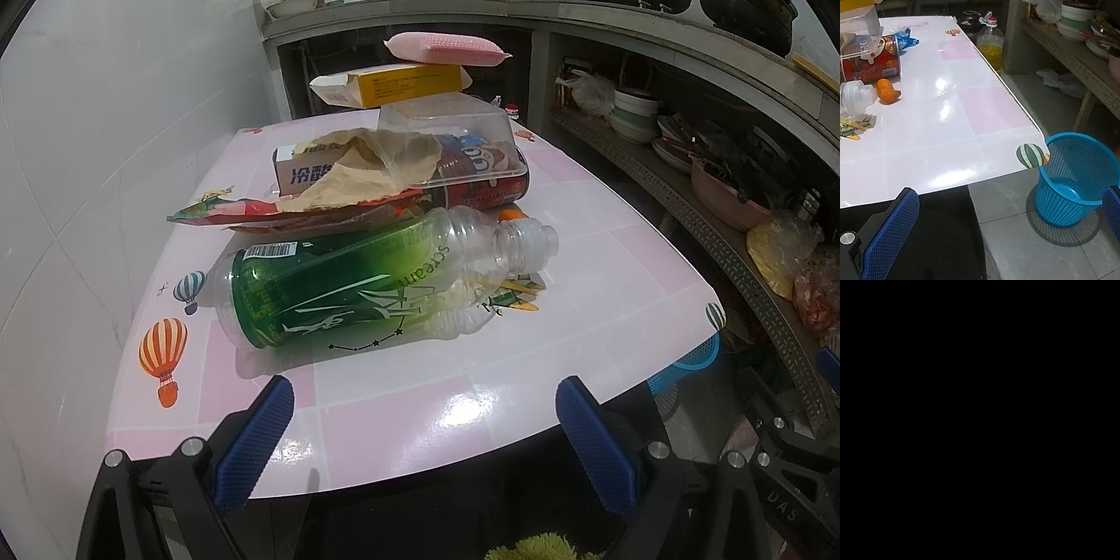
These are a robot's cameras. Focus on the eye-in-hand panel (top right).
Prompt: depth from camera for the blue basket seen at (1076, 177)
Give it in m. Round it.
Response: ~0.71 meters.

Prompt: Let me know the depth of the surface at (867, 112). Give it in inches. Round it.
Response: ~10 inches.

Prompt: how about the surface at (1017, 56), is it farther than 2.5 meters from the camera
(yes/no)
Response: No.

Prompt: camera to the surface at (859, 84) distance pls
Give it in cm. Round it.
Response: ~21 centimeters.

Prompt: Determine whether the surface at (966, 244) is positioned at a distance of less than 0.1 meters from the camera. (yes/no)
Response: No.

